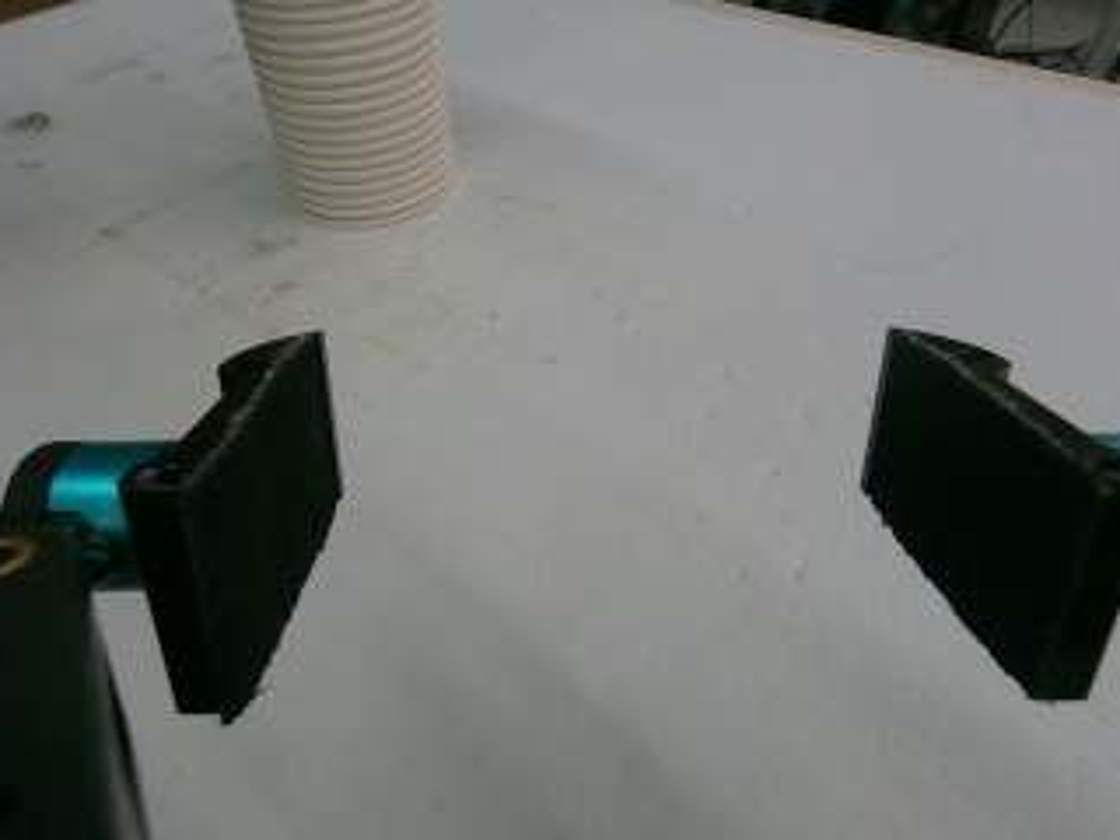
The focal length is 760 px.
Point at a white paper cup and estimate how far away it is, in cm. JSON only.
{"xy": [344, 57], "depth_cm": 26.8}
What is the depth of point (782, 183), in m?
0.320
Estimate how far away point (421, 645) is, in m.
0.181
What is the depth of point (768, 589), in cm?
18.7
